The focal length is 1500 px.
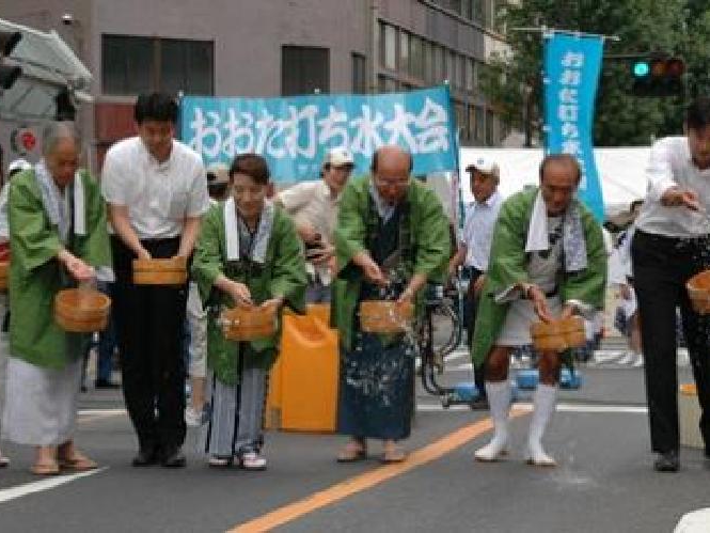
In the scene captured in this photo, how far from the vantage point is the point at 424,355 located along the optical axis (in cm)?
1193

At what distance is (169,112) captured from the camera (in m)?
7.67

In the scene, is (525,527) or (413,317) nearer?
(525,527)

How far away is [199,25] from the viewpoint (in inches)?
1524

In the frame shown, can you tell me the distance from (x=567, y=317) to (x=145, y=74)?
31.6m

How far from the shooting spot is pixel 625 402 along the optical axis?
11635mm

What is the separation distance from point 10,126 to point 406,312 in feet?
77.5

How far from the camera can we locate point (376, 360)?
25.9 ft

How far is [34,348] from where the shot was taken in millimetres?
7443

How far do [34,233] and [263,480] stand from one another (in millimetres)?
1650

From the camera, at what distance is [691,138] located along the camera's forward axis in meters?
7.61

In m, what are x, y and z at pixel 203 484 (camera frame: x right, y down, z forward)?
(-0.72, 1.04, 7.17)

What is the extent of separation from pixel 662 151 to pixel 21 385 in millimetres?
3433

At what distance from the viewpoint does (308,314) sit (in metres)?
9.84

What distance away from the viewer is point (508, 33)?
42523mm

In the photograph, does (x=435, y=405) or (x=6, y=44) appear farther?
(x=6, y=44)

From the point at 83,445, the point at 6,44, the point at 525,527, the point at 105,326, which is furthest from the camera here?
the point at 6,44

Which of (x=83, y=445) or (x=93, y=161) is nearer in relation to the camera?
(x=83, y=445)

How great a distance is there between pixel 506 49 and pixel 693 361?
159ft

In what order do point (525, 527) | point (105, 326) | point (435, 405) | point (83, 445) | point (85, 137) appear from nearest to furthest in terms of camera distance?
point (525, 527) < point (105, 326) < point (83, 445) < point (435, 405) < point (85, 137)

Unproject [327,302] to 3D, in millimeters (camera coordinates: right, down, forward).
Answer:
(-193, 252, 10428)

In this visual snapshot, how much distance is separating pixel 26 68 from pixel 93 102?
12.0 meters

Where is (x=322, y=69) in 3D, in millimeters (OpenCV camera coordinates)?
(-862, -5290, 40430)
